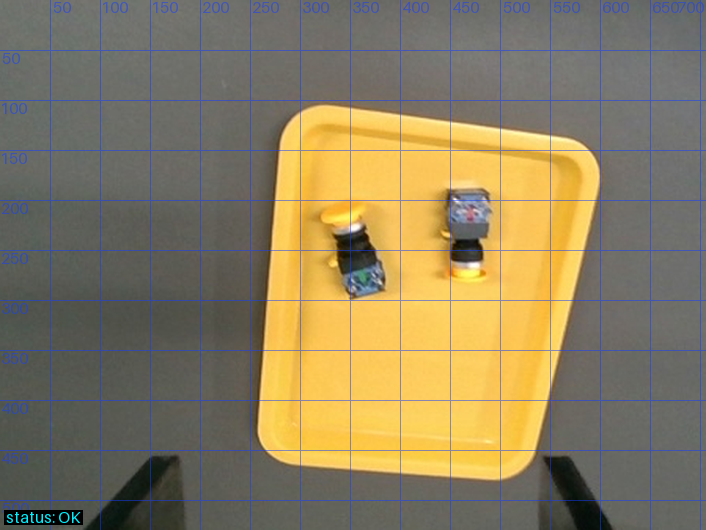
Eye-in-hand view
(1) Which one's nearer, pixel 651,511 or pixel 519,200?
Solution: Pixel 519,200
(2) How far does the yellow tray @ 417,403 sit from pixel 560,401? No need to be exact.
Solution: 143 mm
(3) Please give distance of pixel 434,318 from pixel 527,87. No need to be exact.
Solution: 220 mm
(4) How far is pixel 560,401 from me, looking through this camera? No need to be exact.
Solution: 593 mm
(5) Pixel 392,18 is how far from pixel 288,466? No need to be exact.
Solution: 433 mm
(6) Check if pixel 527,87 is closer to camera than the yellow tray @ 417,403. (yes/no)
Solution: Yes
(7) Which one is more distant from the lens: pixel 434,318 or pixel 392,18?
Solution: Pixel 434,318
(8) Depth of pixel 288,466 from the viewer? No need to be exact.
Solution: 617 mm
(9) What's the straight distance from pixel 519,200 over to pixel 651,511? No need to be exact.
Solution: 383 mm
